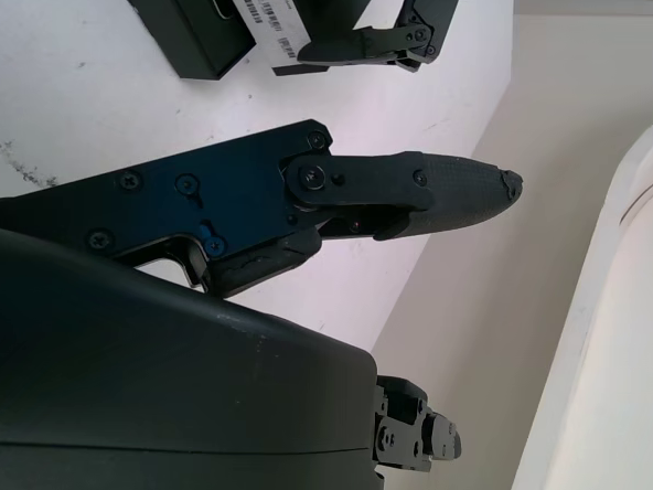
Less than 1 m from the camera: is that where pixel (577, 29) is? no
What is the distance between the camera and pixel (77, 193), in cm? around 7.3 cm
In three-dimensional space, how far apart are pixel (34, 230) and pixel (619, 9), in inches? around 66.2 in
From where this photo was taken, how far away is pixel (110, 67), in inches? around 9.6 in
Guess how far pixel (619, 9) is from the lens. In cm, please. around 127.2 cm
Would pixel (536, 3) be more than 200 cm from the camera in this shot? no
